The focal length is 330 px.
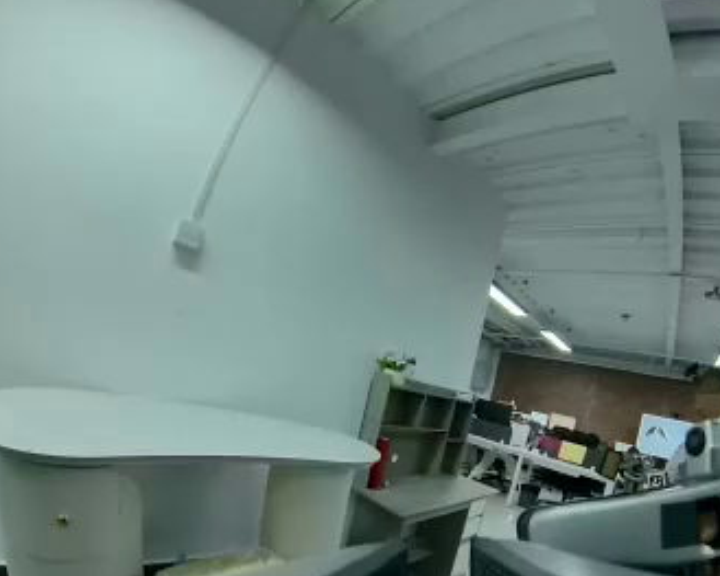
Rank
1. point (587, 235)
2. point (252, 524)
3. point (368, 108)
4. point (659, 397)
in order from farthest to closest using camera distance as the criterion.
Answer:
point (659, 397), point (587, 235), point (368, 108), point (252, 524)

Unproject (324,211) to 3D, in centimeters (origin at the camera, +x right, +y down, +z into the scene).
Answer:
(-15.5, -33.6, 150.5)

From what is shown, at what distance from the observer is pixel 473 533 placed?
5.020 ft

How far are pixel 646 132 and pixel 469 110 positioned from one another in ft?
3.170

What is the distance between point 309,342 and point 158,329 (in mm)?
589

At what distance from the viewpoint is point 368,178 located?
1655 mm

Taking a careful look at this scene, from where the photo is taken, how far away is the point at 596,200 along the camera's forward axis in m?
1.951

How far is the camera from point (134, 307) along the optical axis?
1.041 metres

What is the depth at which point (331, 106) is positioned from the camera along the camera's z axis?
1.543m

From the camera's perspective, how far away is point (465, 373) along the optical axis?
2.089 metres

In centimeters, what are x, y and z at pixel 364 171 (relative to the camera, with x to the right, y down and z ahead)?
(1.1, -56.4, 164.5)

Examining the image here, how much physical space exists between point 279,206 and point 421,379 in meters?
1.175

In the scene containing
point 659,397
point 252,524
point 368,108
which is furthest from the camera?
point 659,397

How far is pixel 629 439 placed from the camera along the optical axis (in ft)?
11.479

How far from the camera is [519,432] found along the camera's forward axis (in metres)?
3.154

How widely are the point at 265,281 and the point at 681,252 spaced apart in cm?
259.3

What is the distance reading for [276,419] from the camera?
1.216 metres

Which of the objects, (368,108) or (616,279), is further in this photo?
(616,279)

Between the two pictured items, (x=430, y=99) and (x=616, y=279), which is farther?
(x=616, y=279)

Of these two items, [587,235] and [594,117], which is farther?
[587,235]

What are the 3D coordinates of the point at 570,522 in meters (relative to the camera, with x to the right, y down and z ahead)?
(0.084, 0.093, 0.093)

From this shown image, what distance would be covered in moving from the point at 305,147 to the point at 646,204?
209.5cm

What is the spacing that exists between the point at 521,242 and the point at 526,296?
1320 millimetres
